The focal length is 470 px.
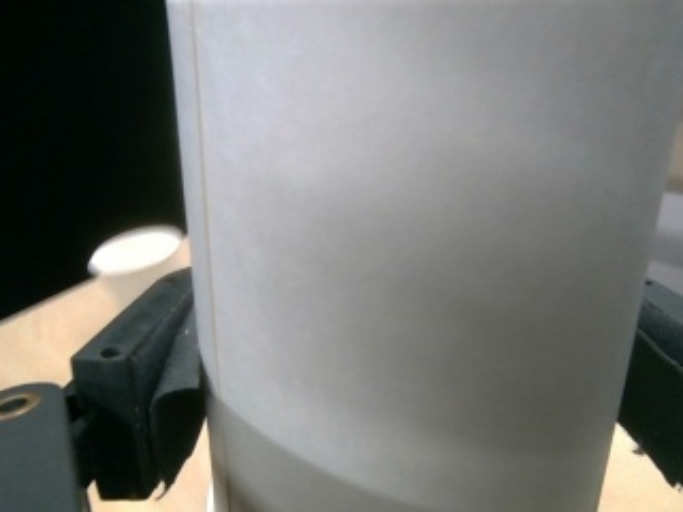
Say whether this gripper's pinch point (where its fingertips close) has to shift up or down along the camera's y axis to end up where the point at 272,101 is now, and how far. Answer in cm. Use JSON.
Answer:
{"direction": "up", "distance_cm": 2.3}

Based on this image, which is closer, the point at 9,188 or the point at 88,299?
the point at 88,299

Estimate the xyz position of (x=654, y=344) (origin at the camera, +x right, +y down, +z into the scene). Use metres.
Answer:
(0.050, 0.014, 0.072)

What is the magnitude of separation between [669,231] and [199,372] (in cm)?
210.3

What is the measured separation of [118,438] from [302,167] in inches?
1.89

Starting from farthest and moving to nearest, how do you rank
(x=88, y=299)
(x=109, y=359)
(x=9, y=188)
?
(x=9, y=188), (x=88, y=299), (x=109, y=359)

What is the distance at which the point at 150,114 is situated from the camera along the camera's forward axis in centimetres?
102.7

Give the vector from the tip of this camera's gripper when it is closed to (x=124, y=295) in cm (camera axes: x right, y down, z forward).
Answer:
(-23.0, 3.3, 36.1)

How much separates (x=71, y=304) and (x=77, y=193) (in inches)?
16.49

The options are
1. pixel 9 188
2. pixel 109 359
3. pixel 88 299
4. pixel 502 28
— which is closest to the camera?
pixel 502 28

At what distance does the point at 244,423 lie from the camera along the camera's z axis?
0.066 metres

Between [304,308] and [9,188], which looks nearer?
[304,308]

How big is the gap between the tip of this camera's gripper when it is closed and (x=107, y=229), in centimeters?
101.4

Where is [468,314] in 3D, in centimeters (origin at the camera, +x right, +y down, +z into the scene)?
(1.4, 0.7, 5.2)

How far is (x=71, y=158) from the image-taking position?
924 millimetres

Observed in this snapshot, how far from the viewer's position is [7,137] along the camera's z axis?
84.2cm

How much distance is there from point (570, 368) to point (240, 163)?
0.048 meters

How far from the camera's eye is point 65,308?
0.602 m

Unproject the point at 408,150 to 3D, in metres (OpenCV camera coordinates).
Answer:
(0.007, -0.011, 0.046)

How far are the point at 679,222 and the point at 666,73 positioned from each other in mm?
2168

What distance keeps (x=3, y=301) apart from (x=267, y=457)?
3.277 feet

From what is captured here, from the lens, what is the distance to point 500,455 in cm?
5.9

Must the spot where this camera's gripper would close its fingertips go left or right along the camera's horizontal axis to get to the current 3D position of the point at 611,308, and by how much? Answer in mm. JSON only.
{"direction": "right", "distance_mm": 22}

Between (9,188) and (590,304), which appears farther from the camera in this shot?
(9,188)

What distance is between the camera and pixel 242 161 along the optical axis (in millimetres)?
53

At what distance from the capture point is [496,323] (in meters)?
0.052

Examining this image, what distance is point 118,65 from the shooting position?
96.4 cm
